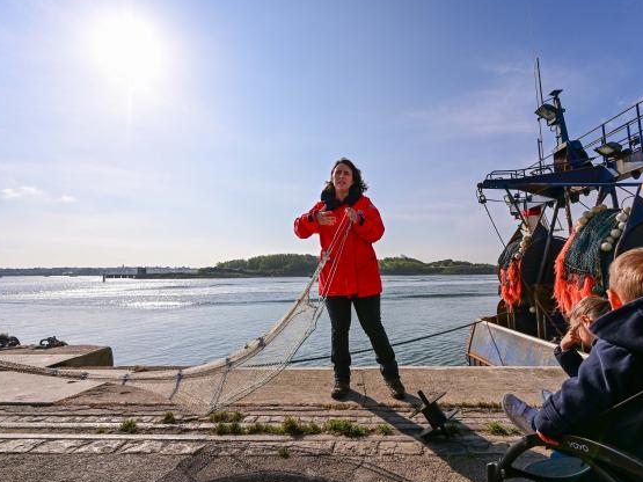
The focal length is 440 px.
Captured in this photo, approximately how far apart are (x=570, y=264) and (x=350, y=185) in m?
4.82

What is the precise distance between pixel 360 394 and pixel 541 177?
31.8ft

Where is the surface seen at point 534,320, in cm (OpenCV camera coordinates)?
(552, 206, 1123)

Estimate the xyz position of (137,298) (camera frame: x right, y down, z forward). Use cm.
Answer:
(-2573, 807, 6317)

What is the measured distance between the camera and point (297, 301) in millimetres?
4211

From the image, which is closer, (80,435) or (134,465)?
(134,465)

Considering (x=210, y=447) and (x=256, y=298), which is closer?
(x=210, y=447)

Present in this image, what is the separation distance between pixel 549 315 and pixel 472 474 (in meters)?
8.19

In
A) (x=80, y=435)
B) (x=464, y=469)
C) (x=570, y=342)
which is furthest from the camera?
(x=80, y=435)

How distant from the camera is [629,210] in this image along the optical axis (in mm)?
6931

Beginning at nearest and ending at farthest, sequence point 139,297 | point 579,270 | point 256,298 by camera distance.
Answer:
point 579,270 → point 256,298 → point 139,297

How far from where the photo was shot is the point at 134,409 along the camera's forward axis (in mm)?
4405

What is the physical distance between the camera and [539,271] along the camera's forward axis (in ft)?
34.1

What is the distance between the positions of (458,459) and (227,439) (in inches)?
70.2

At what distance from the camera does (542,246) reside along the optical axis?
10.5m

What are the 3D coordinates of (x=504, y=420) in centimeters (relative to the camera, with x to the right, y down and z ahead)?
(163, 159, 386)

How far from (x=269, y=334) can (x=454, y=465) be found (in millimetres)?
1856

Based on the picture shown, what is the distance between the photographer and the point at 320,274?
4779 millimetres

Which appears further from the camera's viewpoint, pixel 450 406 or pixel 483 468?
pixel 450 406

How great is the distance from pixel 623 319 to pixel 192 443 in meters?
3.15

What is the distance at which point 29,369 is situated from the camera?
4.29 m

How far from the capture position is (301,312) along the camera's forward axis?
4.19 metres

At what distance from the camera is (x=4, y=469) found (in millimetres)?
3140
